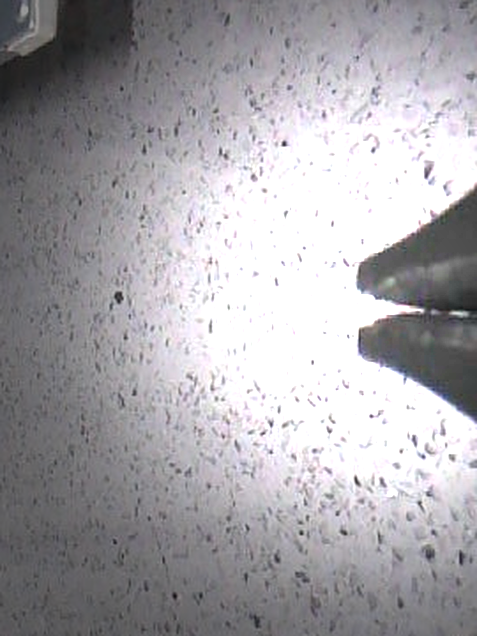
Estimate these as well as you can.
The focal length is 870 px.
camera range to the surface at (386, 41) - 18.4 centimeters.
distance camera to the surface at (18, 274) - 31.8 centimeters.
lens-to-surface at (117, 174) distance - 26.6 centimeters.
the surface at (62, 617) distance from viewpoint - 27.8 centimeters.
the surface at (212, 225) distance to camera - 22.7 centimeters.
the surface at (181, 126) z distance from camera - 24.0 centimeters.
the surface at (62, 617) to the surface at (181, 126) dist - 15.9 centimeters.
